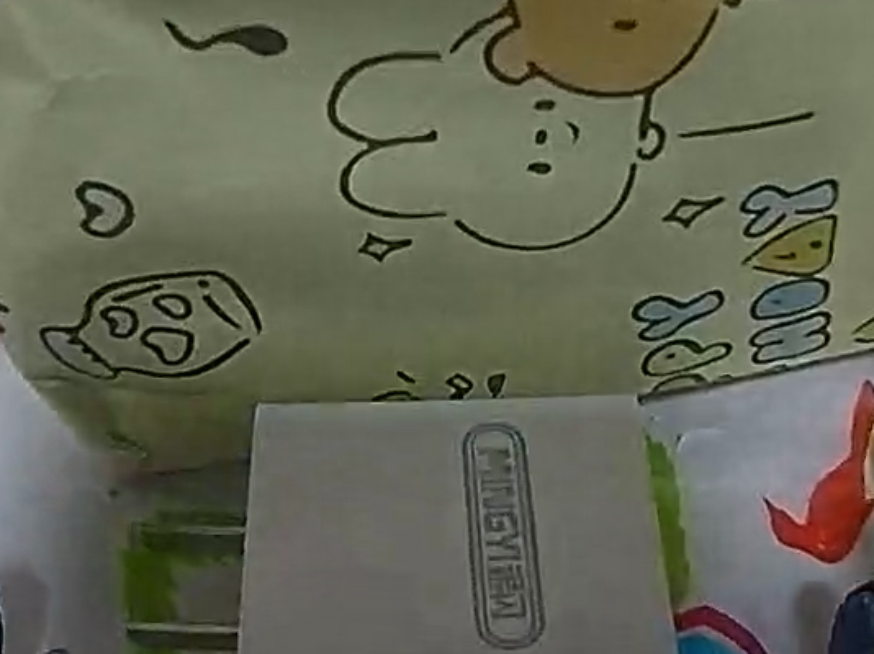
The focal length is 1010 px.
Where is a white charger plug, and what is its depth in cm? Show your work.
Position in the image: (457, 591)
Edges: (242, 587), (663, 576)
Size in pixels = sqrt((663 - 242)^2 + (587 - 576)^2) = 421 px
Real size ≈ 4.4 cm
Distance = focal length * real size / size in pixels = 1010 * 4.4 / 421 = 10.6 cm
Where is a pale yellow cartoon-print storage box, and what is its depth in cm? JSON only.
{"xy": [311, 30], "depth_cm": 7.5}
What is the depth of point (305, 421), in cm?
11.3
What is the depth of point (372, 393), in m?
0.119
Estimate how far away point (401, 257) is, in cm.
9.8
